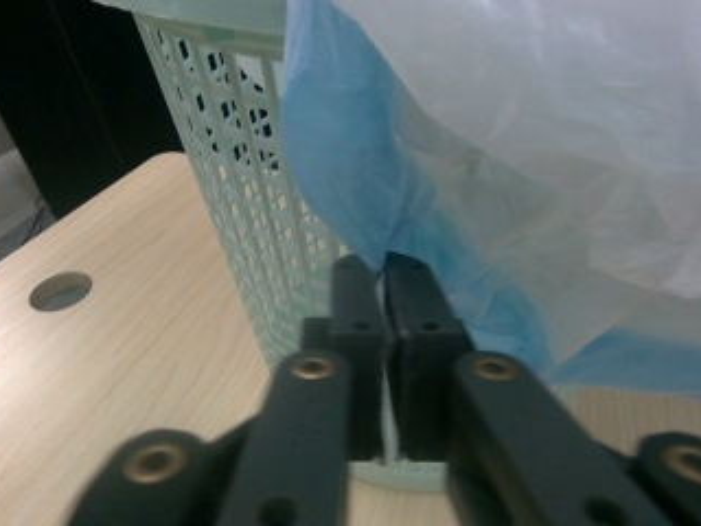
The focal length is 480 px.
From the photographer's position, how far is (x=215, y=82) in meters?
0.14

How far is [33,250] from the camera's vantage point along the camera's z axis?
17.05 inches

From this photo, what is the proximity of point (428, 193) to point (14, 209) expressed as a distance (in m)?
1.75

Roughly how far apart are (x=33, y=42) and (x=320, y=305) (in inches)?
48.34

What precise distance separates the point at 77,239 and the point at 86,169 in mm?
979

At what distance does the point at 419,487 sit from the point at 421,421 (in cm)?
21.0

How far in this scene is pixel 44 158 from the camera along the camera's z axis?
1232 mm

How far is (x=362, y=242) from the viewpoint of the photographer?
0.12 meters

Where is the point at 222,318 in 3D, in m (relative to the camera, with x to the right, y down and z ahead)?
(-0.101, 0.044, 0.372)

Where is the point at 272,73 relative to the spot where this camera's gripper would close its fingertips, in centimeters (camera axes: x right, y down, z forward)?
(-2.5, -5.6, 0.6)

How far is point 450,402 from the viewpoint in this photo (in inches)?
3.02

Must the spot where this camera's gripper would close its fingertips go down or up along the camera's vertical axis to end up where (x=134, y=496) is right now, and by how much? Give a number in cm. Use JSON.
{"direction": "down", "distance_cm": 1.8}

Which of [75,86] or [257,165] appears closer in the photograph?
[257,165]

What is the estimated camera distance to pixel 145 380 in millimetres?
325

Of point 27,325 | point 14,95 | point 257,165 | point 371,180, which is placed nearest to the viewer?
point 371,180

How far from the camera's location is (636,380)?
14.2cm

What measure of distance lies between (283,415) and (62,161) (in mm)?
1444

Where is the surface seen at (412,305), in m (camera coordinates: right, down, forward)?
(0.011, 0.008, 0.088)

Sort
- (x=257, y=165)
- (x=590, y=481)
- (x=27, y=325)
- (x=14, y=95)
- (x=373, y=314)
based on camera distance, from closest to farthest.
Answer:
(x=590, y=481) → (x=373, y=314) → (x=257, y=165) → (x=27, y=325) → (x=14, y=95)

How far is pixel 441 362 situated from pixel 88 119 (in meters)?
1.37

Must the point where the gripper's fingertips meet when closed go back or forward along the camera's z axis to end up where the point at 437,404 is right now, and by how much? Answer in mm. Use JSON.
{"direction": "back", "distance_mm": 33}

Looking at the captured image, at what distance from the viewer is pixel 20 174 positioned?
1457 millimetres

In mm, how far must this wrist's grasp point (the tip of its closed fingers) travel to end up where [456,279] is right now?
29

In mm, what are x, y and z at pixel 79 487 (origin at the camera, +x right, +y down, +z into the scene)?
(-157, 130, 267)

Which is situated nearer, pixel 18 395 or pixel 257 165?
pixel 257 165

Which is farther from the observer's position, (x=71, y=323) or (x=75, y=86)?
(x=75, y=86)

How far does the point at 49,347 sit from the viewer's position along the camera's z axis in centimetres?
34.5
